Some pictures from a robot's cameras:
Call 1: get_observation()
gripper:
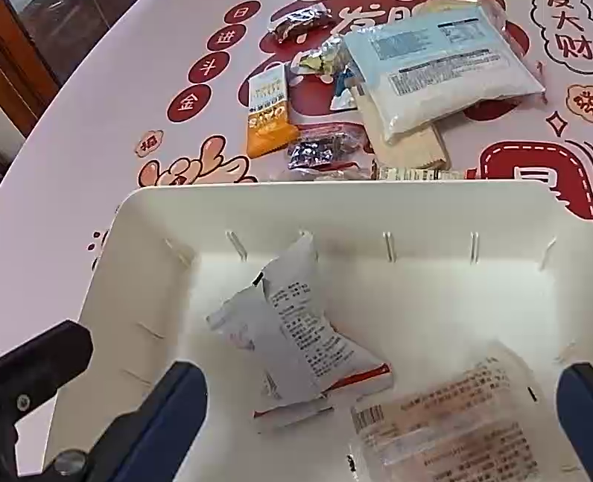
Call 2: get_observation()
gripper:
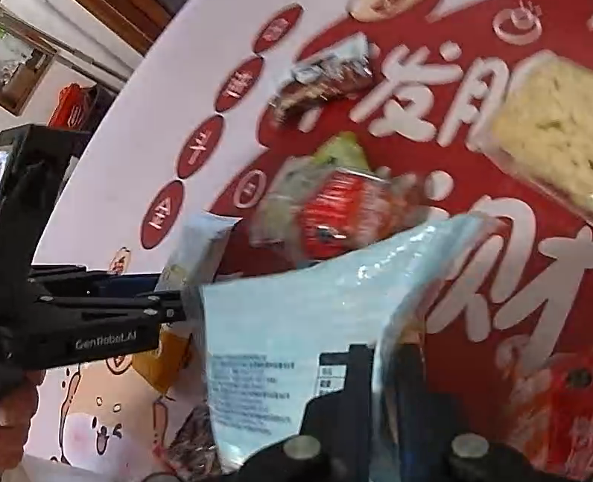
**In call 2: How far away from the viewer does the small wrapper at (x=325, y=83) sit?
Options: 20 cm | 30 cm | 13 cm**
30 cm

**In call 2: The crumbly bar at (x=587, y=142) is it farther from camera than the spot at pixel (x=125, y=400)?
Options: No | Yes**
No

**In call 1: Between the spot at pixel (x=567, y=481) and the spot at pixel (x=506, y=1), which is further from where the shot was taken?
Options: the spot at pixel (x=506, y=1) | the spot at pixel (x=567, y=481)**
the spot at pixel (x=506, y=1)

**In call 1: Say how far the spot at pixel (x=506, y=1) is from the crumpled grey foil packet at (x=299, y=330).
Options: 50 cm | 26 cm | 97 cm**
50 cm

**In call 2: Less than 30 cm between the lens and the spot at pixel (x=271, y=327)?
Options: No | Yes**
Yes

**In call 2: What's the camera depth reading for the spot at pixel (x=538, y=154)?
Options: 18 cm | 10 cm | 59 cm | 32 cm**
18 cm

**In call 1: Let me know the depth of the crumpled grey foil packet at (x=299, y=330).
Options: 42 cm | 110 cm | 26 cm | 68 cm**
26 cm

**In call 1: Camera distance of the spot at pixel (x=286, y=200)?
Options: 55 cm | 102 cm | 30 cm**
30 cm

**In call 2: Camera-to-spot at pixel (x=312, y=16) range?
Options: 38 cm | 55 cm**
38 cm

